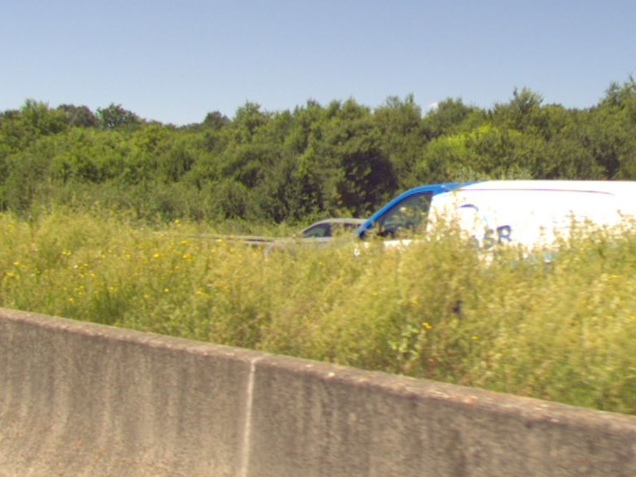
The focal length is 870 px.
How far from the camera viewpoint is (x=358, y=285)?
5.86m

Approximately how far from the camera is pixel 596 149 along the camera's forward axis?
5176 cm

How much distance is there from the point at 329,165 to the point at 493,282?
74.8 metres

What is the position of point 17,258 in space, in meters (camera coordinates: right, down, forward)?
(-2.25, 0.14, 6.80)

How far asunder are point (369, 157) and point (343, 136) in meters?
3.04

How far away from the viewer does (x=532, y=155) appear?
1792 inches

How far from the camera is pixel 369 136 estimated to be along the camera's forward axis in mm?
77161

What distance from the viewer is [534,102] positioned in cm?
7519

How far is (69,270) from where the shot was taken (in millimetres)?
6867

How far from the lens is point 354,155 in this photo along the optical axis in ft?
253

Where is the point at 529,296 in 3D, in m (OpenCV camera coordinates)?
(1.02, 0.27, 4.14)

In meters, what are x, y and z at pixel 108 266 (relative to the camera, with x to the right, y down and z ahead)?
(-1.45, 0.18, 6.27)

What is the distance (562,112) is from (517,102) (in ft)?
16.7

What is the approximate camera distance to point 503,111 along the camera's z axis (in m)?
76.5

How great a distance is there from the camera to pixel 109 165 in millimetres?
80701
